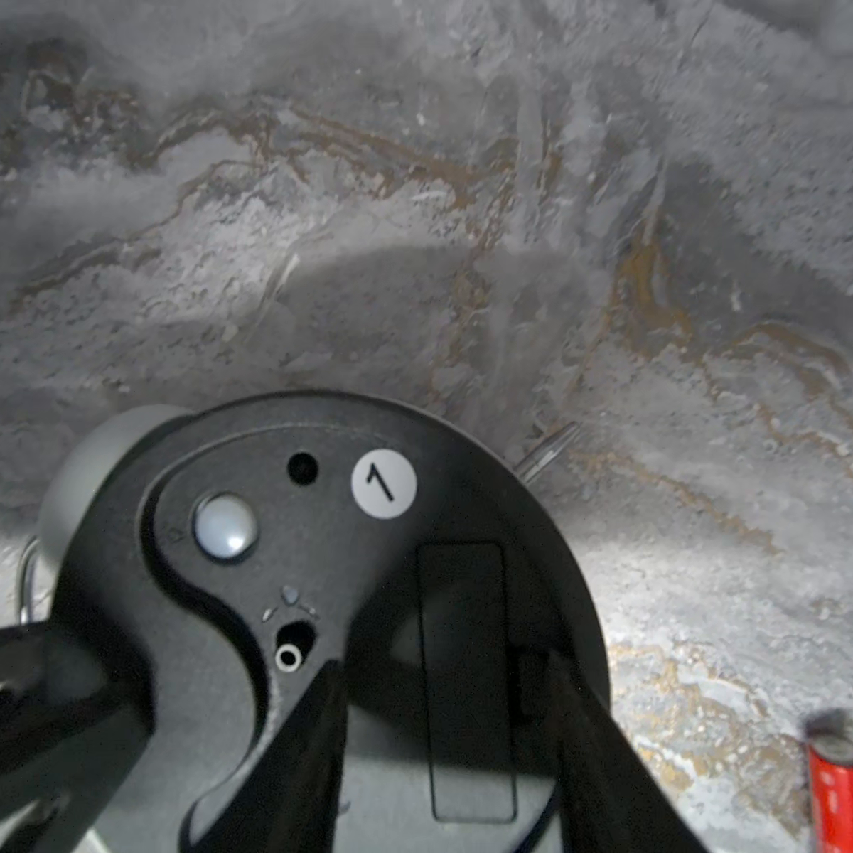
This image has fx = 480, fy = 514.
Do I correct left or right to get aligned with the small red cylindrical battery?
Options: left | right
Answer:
right
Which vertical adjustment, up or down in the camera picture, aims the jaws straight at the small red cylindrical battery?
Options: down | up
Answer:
down
